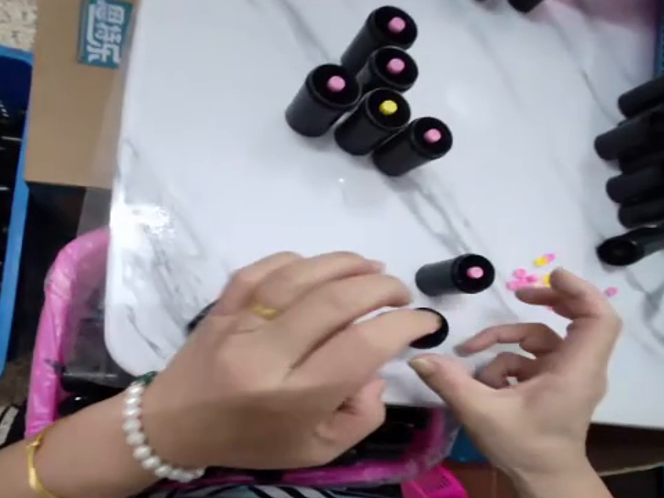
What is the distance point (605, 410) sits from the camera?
1.200ft

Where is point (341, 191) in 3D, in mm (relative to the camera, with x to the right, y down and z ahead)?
(5, -45, 294)

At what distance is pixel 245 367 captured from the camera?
0.505 feet

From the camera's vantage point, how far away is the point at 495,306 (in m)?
0.33

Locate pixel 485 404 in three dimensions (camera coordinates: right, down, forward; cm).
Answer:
(7.9, 10.5, 21.9)

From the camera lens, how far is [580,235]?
1.250 feet

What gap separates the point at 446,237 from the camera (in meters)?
0.32

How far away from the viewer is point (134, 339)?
222 mm

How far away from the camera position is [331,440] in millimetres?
178

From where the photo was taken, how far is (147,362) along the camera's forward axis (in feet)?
0.72

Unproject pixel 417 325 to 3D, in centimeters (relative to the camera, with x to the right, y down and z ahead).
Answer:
(3.2, 3.8, 16.4)

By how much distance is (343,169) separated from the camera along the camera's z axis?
301mm
